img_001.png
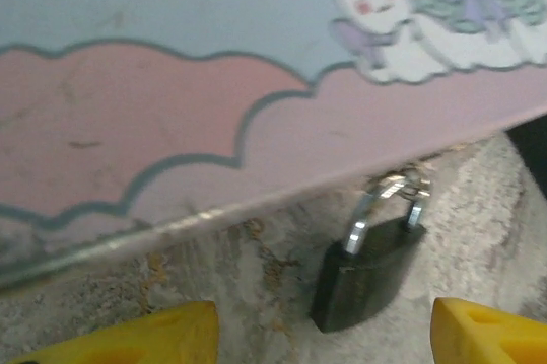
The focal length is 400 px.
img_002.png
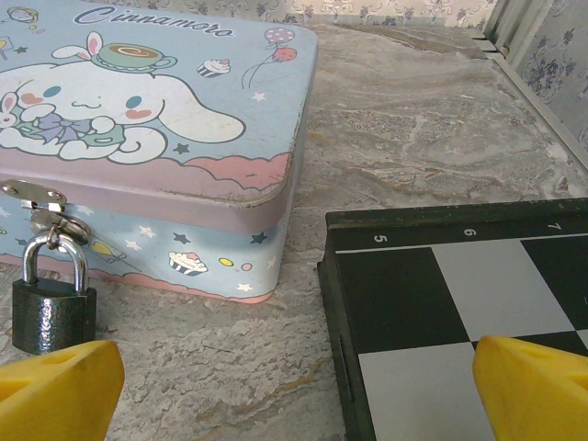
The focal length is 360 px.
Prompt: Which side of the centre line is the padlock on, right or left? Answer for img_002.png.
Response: left

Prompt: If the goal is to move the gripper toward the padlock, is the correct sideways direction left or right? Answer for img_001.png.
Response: right

